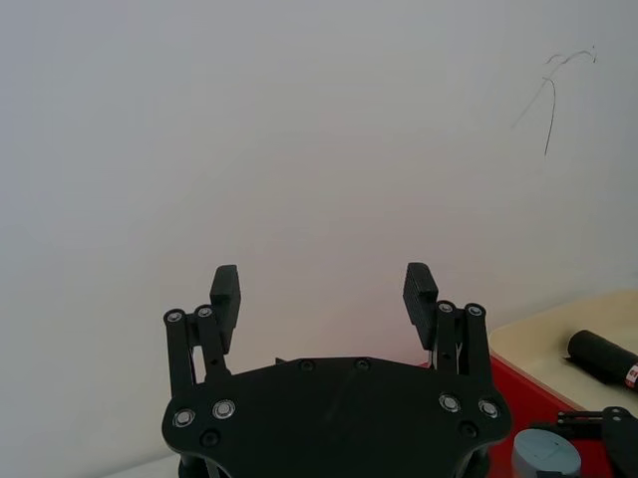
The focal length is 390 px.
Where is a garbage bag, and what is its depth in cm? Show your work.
Pixel: (606, 357)
Edge pixels: (596, 379), (614, 343)
Size in the image = √((614 − 596)² + (379 − 343)²) = 40 px
True size ≈ 5.9 cm
Depth = focal length × true size ÷ size in the image = 390 × 5.9 ÷ 40 = 57.5 cm
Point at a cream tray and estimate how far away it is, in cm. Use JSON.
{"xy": [529, 343], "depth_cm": 59.5}
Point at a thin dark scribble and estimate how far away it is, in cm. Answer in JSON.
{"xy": [553, 100], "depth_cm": 55.0}
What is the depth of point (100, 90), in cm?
34.2
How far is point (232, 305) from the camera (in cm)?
16.5
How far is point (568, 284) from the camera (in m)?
0.68
